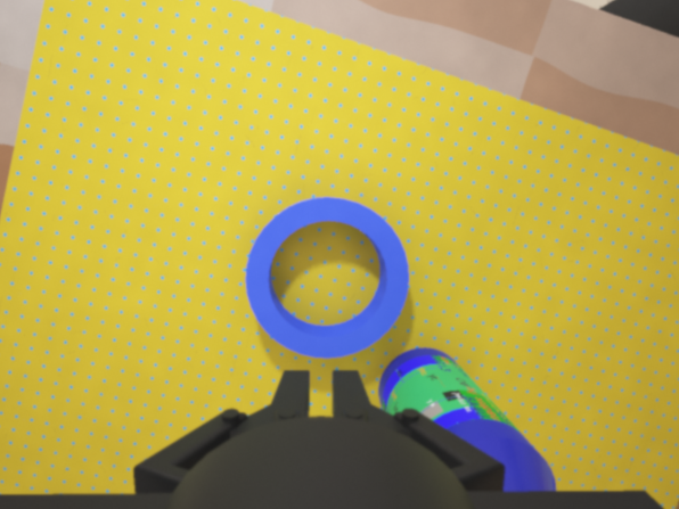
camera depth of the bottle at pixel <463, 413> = 217 millimetres.
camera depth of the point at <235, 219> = 282 millimetres.
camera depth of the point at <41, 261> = 274 millimetres.
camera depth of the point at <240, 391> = 300 millimetres.
